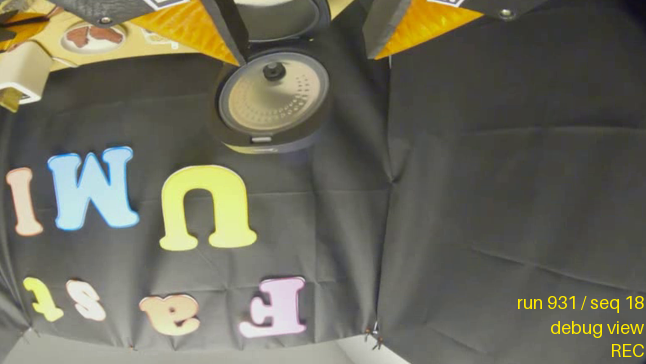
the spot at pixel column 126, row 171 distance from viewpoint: 745 millimeters
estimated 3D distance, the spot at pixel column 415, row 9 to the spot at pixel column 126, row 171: 969 millimeters
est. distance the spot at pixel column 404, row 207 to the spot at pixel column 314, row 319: 732 millimeters
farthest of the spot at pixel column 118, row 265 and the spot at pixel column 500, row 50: the spot at pixel column 118, row 265
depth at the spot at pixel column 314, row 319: 1125 millimeters
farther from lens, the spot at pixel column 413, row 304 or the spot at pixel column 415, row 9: the spot at pixel column 413, row 304
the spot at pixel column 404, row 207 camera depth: 1033 millimeters
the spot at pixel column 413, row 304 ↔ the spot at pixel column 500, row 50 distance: 1128 millimeters
